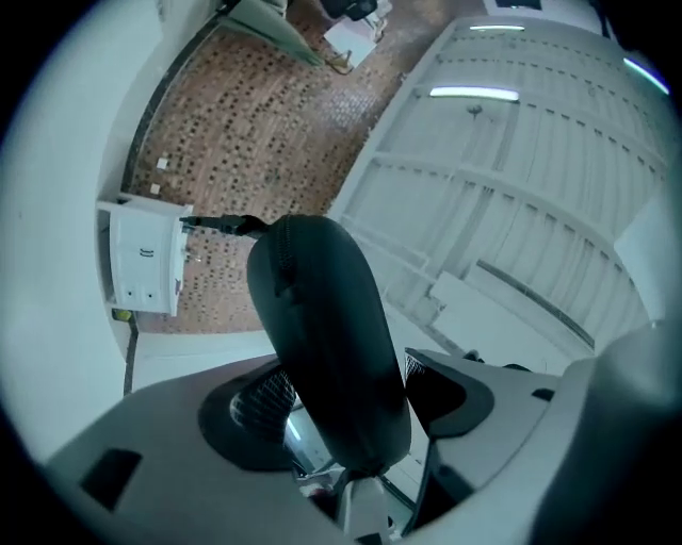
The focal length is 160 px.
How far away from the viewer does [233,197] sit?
1.43m

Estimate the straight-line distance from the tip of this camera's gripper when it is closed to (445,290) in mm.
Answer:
1493

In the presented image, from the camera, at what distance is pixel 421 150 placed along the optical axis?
1886 mm

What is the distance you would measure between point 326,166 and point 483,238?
2.06 metres

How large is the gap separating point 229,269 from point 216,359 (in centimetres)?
127.0

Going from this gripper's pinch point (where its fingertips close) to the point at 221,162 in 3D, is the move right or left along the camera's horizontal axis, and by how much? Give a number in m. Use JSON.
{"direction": "left", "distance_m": 1.254}

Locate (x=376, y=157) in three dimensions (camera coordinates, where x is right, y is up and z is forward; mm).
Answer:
(460, 1833, 2211)

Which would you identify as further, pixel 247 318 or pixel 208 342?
pixel 247 318

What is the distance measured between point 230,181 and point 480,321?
269.3cm

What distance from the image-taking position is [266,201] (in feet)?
5.53

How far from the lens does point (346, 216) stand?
2.29m

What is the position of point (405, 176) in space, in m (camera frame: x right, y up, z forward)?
(0.833, 1.394, 2.052)

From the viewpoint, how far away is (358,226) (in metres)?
2.41

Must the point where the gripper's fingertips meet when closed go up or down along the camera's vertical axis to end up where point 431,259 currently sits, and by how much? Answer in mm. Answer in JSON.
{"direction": "up", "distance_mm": 210}

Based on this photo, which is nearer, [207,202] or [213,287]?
[207,202]

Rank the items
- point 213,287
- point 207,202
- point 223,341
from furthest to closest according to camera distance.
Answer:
point 223,341 > point 213,287 > point 207,202

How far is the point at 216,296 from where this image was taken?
1814 millimetres

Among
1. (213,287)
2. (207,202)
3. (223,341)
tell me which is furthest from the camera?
(223,341)

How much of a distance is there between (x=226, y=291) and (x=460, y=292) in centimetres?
270.1

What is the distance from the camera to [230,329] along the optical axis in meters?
2.19

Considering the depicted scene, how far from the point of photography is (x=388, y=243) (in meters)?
2.07

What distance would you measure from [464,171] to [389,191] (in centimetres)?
105.2

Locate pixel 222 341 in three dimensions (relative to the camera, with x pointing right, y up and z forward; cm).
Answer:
(-190.2, -104.3, 198.3)

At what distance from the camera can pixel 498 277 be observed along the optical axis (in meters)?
1.06

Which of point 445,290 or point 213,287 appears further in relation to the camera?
point 213,287

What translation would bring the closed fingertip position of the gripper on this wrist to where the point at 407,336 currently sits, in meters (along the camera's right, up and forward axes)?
(0.713, -0.721, 1.691)

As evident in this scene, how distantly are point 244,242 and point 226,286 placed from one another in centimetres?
67.5
